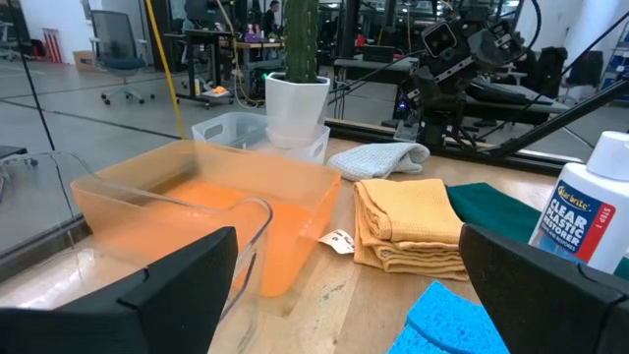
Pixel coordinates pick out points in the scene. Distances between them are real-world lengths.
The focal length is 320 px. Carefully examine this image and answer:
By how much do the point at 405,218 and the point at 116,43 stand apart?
159.70 inches

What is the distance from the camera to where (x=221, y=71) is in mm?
3820

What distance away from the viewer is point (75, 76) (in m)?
4.265

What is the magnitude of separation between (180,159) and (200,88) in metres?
3.597

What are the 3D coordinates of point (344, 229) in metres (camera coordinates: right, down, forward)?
(0.036, 0.065, 0.422)

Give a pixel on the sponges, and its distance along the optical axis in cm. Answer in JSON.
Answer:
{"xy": [447, 320], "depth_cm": 26.2}

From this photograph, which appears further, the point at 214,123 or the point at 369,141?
the point at 369,141

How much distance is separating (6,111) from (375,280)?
418.1 centimetres

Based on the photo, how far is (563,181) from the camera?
250 mm

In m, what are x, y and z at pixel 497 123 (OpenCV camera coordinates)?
(0.656, -0.207, 1.148)

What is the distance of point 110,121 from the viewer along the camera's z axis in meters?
2.955

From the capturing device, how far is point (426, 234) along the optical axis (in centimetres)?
33.6

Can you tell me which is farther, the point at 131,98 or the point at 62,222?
the point at 131,98

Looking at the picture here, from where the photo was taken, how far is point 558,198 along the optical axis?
25.3 cm

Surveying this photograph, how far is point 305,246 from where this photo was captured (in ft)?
1.096

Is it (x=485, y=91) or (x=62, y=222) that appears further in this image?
(x=485, y=91)

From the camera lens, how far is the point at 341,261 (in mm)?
365

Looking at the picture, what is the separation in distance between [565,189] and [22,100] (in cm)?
458.9
